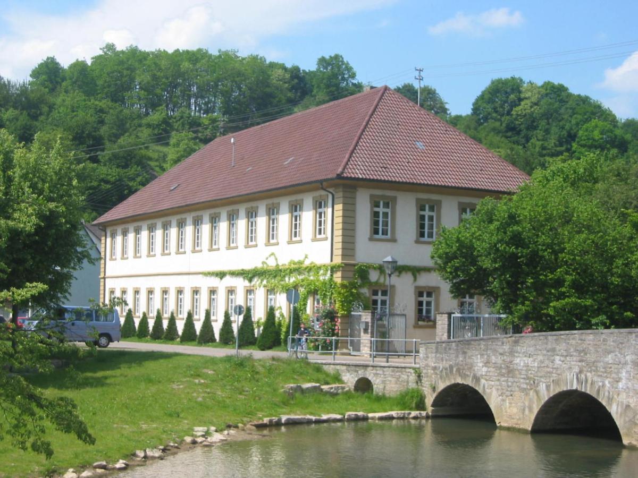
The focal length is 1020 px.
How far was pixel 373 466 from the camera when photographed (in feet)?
69.6

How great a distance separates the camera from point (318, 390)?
30156 millimetres

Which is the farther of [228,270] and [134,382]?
[228,270]

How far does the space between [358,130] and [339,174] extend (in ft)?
13.0

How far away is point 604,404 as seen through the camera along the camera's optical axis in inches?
898

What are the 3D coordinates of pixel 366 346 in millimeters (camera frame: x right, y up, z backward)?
(1576, -3588, -34312)

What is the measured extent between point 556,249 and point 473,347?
4534 mm

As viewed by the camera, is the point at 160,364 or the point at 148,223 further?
the point at 148,223

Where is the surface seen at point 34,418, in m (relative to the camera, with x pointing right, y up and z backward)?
(-3.69, -2.32, -13.27)

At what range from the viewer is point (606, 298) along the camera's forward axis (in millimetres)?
29266

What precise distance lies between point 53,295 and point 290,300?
7595 mm

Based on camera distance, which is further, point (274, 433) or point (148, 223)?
point (148, 223)

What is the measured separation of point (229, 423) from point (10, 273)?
933 centimetres

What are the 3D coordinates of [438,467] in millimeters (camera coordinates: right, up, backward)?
(2496, -4765, -21328)

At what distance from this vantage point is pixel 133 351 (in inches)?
1399

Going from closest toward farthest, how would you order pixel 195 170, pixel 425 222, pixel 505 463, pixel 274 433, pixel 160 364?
pixel 505 463
pixel 274 433
pixel 160 364
pixel 425 222
pixel 195 170

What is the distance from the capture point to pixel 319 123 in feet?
149

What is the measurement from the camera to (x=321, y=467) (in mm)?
21047

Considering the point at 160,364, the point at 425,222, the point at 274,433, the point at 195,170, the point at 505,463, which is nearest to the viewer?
the point at 505,463

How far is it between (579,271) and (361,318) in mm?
8631

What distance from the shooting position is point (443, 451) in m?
23.4

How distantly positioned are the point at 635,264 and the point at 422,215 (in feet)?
37.8

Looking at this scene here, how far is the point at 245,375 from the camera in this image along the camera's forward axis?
29984 millimetres
